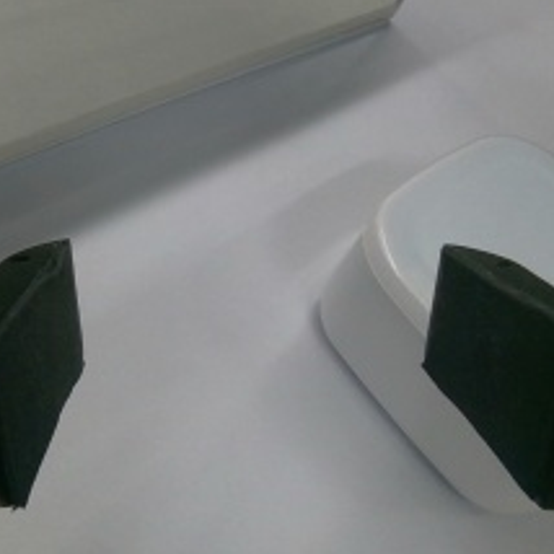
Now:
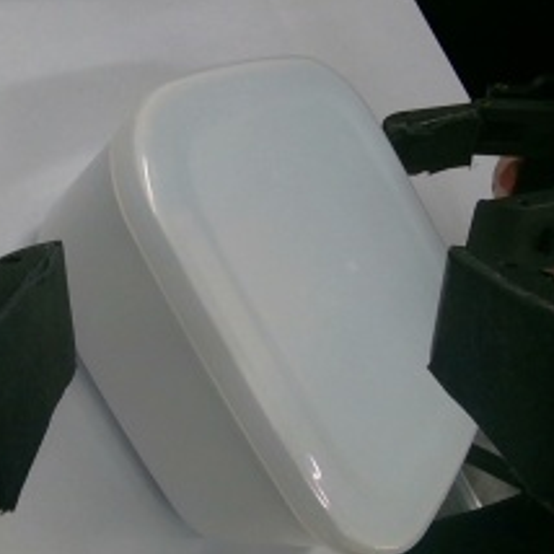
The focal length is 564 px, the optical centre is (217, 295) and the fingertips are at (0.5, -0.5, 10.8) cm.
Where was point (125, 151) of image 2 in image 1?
[372, 230]
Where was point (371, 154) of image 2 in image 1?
out of view
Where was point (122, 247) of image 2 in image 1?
[379, 295]
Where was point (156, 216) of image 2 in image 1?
[396, 272]
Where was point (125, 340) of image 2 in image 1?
[394, 361]
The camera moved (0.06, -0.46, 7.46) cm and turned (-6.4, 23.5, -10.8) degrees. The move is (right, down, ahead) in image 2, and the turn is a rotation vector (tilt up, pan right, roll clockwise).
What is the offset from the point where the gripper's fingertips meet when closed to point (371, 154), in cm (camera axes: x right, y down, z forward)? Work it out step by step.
Match in image 1: out of view, so can't triangulate
Depth ≈ 18.1 cm
Right of the camera = (x − centre x) × depth ÷ focal length = (371 − 217) × 18.1 ÷ 564 = 4.9 cm
Down from the camera = (y − centre y) × depth ÷ focal length = (154 − 295) × 18.1 ÷ 564 = -4.5 cm
From the fingertips = (right, down, depth) − fingertips = (4.9, -4.5, 18.1) − (0.5, -0.5, 10.8) = (4.4, -4.0, 7.3) cm
Between the fingers? no
